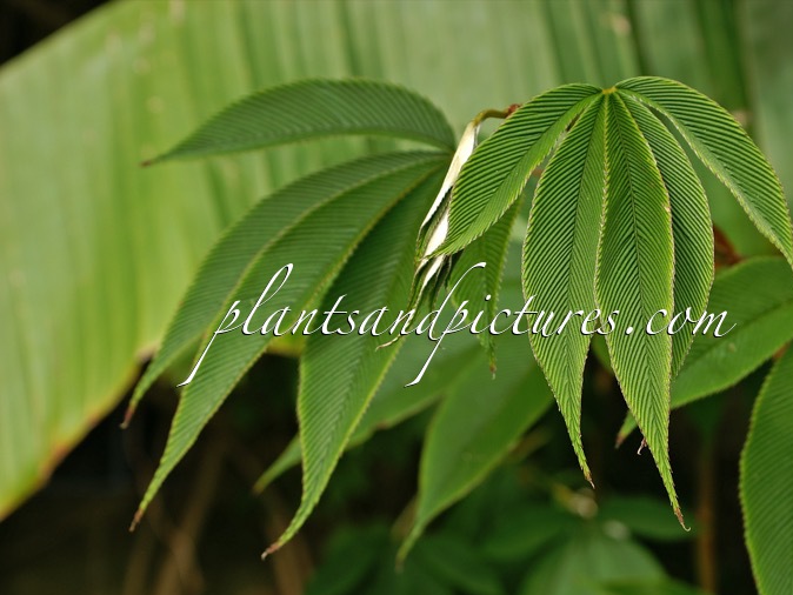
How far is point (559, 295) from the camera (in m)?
0.661
